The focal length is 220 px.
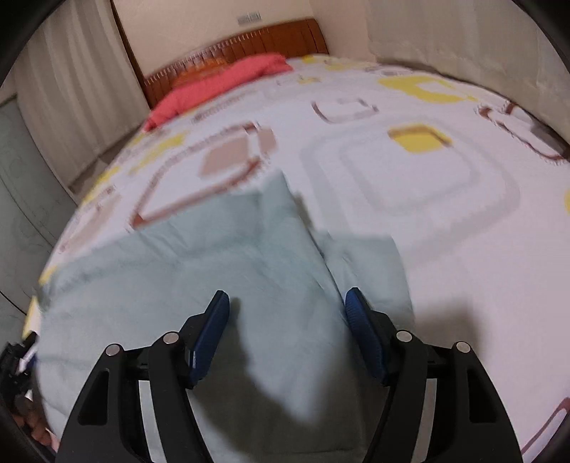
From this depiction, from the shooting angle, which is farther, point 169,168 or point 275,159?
point 169,168

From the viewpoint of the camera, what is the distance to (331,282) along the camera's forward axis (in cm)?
12.8

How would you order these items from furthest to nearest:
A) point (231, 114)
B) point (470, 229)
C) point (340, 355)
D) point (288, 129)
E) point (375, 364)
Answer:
point (231, 114), point (288, 129), point (470, 229), point (340, 355), point (375, 364)

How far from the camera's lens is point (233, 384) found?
10.1cm

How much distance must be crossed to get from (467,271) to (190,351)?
176 millimetres

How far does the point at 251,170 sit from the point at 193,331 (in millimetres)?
238

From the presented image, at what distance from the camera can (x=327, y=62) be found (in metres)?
0.934

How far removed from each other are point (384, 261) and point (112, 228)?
0.425 m

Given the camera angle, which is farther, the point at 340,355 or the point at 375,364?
the point at 340,355

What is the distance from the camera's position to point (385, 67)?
23.87 inches

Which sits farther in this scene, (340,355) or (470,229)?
(470,229)

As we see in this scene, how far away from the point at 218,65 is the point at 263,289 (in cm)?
133.3

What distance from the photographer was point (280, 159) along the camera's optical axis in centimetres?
27.7

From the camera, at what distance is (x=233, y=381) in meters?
0.102

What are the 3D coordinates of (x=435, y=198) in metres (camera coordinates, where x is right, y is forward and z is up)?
(0.135, 0.169, 0.039)

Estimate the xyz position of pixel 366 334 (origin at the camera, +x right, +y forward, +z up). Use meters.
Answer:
(0.033, 0.083, -0.040)

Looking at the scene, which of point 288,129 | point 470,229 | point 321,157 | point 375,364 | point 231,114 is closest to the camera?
point 375,364

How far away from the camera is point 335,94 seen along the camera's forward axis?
1.414 ft

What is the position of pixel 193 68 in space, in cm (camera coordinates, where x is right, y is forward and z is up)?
(-55.6, 90.1, 100.1)

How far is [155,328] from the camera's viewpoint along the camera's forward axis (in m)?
0.135

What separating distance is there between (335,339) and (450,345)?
7.7 cm

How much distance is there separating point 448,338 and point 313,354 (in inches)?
3.40

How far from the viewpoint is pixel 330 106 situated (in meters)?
0.372
